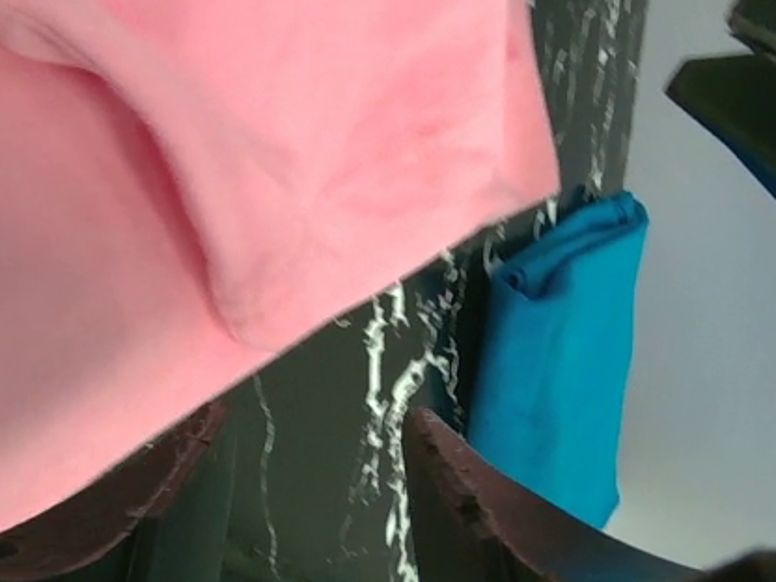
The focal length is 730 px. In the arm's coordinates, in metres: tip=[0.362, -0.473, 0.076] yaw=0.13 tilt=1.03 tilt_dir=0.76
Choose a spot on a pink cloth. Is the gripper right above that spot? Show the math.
Pink cloth: pixel (77, 144)
Spot straight below the gripper: (158, 375)
Error right in the image ≈ -0.019 m
Error up in the image ≈ 0.056 m
Image right, in the arm's axes = (cos(yaw), sin(yaw)) = (cos(0.13), sin(0.13)) = (0.992, 0.130)
Image up, in the arm's axes = (-sin(yaw), cos(yaw)) = (-0.130, 0.992)
Move = error right × image right + error up × image up = -0.019 × (0.992, 0.130) + 0.056 × (-0.130, 0.992) = (-0.026, 0.053) m
New position = tip + move = (0.362, -0.473) + (-0.026, 0.053) = (0.336, -0.420) m
Length of the move = √((-0.026)² + 0.053²) = 0.059 m
Lined up (within 0.02 m)? 0.059 ≥ 0.02, so no
